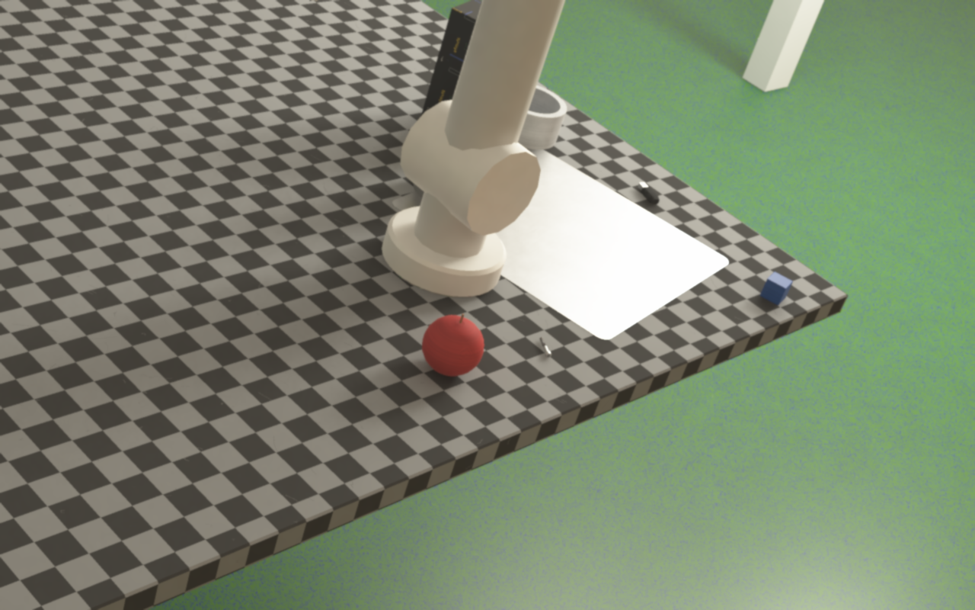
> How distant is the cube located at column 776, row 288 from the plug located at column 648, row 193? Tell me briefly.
Close to 0.2 meters.
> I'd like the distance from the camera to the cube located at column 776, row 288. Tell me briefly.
Somewhere near 1.8 meters.
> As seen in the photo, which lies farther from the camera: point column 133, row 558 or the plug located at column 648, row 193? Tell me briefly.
The plug located at column 648, row 193 is the farther one.
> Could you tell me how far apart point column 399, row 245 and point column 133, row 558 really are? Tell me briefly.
0.5 meters or so.
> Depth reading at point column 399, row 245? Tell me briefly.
1.6 meters from the camera.
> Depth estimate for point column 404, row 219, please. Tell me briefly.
I'd estimate 1.7 meters.
